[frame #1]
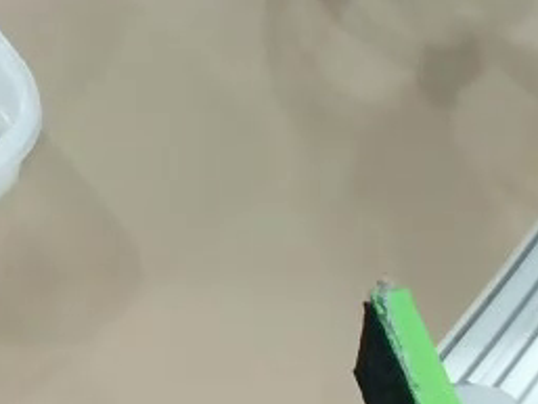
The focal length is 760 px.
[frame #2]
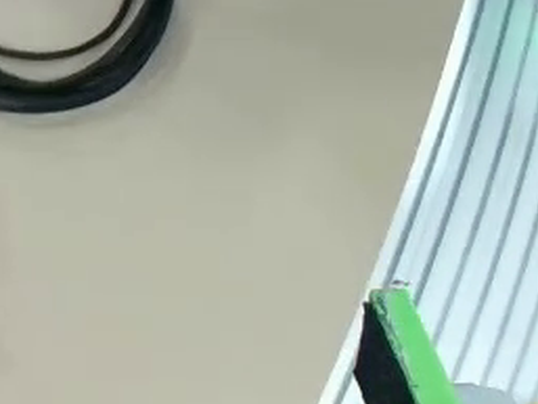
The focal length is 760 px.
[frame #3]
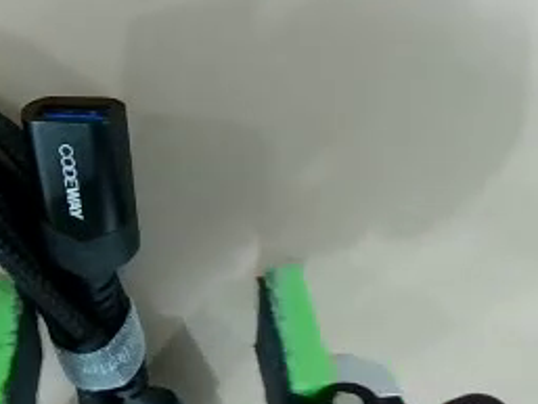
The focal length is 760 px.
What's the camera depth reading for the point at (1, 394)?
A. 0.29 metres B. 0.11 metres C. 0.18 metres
B.
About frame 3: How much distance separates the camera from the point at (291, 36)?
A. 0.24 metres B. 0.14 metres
B.
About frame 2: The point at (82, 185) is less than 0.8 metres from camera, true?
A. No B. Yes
B.
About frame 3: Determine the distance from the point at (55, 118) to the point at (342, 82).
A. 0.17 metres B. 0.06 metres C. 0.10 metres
B.
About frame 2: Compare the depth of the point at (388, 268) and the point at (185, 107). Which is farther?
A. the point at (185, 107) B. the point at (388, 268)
B.
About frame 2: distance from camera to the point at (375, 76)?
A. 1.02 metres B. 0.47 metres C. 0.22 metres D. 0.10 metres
B.
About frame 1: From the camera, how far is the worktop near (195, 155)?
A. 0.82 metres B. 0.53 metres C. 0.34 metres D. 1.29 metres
B.
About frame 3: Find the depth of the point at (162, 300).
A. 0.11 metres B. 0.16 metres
B.
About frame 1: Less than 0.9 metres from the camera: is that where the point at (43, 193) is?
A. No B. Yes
B.
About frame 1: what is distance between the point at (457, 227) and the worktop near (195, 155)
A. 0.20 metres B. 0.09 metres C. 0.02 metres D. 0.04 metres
A.
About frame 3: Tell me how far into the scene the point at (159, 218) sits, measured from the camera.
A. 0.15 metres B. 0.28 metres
A.
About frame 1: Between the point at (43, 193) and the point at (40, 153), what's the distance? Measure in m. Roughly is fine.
0.03 metres
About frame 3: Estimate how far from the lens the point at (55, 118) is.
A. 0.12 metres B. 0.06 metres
A.
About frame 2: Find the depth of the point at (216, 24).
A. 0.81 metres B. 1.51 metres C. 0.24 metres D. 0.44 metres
D.
